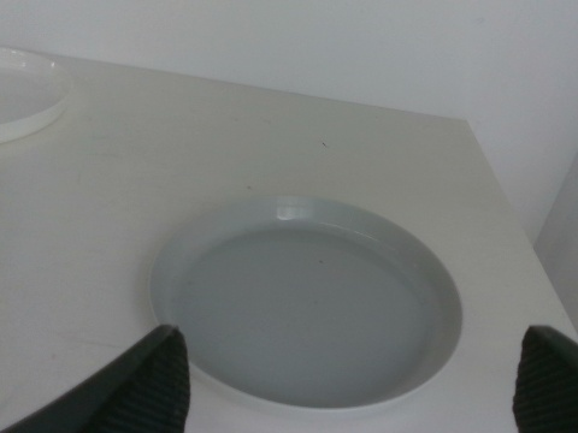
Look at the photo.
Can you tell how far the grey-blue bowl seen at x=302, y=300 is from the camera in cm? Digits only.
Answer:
34.1
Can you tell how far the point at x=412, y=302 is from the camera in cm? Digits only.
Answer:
35.0
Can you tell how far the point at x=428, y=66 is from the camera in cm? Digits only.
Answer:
59.9
